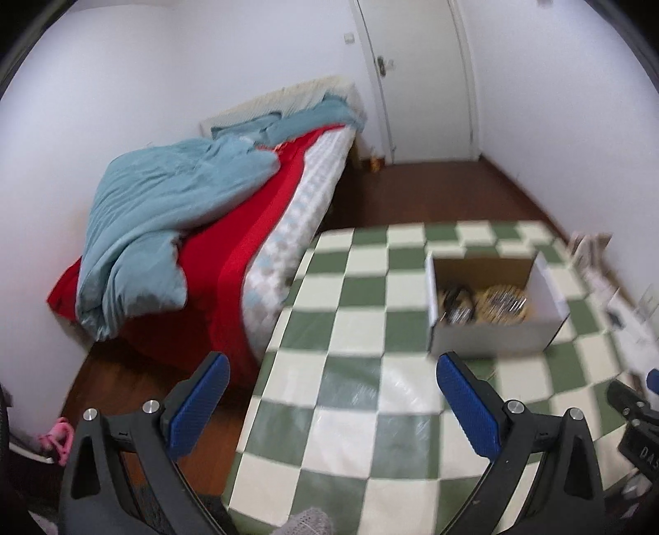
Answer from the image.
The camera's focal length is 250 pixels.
How far from the camera would you say the open cardboard box @ (489, 333) is? No need to be exact. Somewhere near 244 mm.
Tell me which of the crumpled blue quilt @ (164, 210) and the white door @ (419, 82) sits nearer to the lens. That's the crumpled blue quilt.
Quick one: depth of the bed @ (263, 234)? No need to be exact. I'd say 562 mm.
How far is the point at (267, 359) from me, looking through this camera? No need to be exact. 350 mm from the camera.
Depth check: is the point at (427, 457) in front of the point at (485, 410) from the camera's point of view? Answer yes or no. no
Which would the camera see as farther away: the point at (384, 143) or the point at (174, 415)? Probably the point at (384, 143).
Which is further into the scene, the point at (373, 311) or the point at (314, 472)? The point at (373, 311) is the more distant one.
